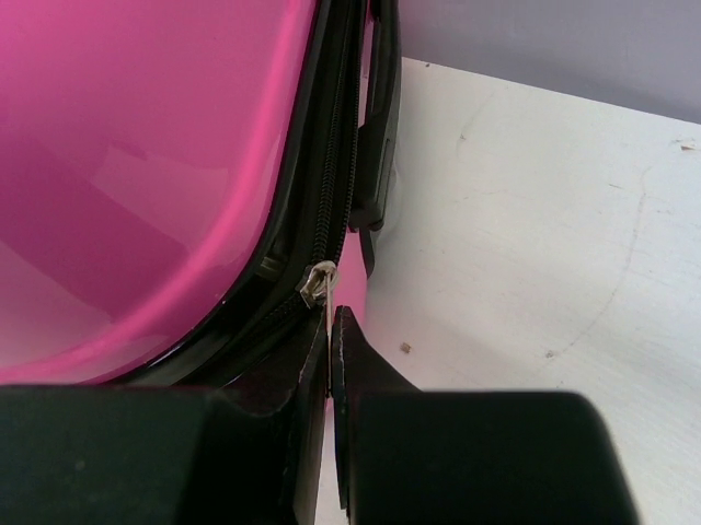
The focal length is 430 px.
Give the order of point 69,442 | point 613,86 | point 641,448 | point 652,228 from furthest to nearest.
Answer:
point 613,86, point 652,228, point 641,448, point 69,442

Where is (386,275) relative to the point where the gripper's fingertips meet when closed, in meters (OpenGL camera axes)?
(0.028, 0.013, -0.117)

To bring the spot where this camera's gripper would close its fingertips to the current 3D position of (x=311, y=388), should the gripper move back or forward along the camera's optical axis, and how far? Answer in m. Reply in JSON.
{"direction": "back", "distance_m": 0.065}

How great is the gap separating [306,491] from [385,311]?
18.5 cm

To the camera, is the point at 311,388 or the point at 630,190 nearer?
the point at 311,388

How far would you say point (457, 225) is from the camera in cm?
27.1

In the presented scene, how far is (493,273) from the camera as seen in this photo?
0.809 ft

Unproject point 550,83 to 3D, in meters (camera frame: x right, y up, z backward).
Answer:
(0.142, 0.132, -0.303)

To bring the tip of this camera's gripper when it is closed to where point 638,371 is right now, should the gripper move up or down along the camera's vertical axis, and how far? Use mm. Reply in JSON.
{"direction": "down", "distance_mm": 32}

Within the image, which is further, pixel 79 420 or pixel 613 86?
pixel 613 86

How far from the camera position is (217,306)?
5.48 inches

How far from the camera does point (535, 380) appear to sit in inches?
8.26

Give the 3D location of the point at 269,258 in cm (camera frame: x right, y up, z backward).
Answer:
(-2.6, 0.3, -13.7)

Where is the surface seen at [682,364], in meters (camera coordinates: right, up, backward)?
(0.153, -0.044, -0.195)

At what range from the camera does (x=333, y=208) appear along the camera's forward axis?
0.467 ft

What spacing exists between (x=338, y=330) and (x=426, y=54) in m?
0.314

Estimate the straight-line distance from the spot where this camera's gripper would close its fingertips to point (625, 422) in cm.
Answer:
14.5

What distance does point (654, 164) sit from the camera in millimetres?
254

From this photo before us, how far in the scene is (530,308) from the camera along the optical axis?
22.9 centimetres

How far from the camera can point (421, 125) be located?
327mm

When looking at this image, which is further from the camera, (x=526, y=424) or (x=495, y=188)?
(x=495, y=188)

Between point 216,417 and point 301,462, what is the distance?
32mm

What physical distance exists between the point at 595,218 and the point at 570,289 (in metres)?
0.050

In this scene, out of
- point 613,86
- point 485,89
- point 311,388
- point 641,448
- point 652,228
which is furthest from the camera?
point 485,89

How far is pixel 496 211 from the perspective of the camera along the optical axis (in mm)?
268

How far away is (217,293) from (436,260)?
0.156m
